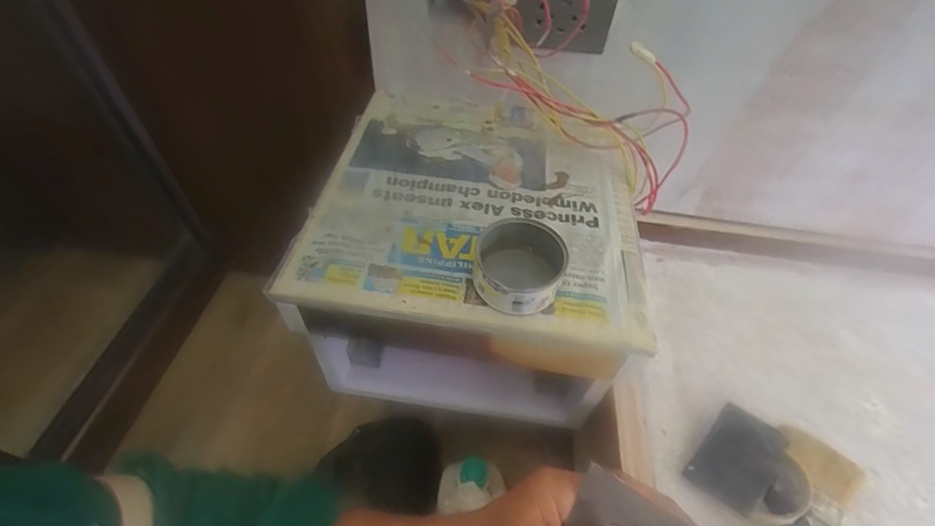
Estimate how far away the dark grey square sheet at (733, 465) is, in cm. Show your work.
Endpoints: (762, 420), (713, 497)
Actual size ~ 10.1 cm
Apparent size = sqrt((762 - 713)**2 + (497 - 420)**2) = 91 px
Focal length ~ 430 px
Depth = focal length * actual size / apparent size = 430 * 10.1 / 91 = 47.7 cm
